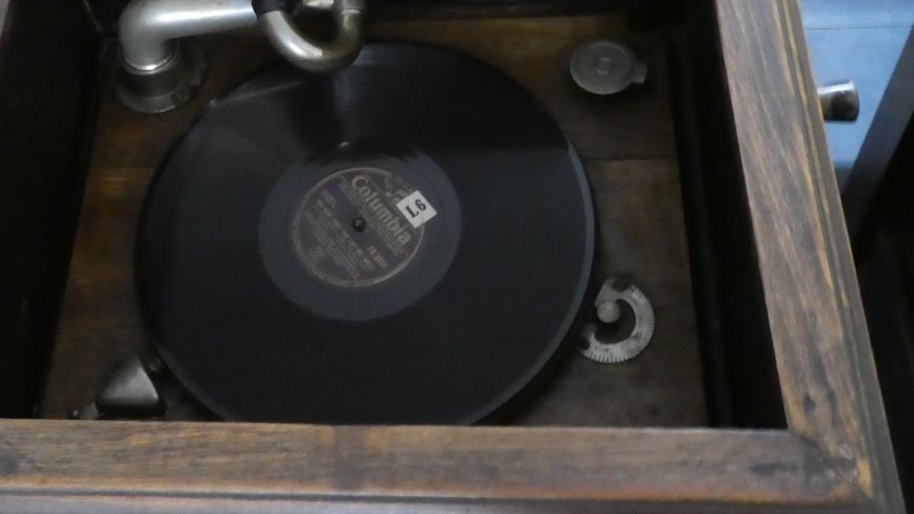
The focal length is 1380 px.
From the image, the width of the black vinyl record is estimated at 25.4 cm.
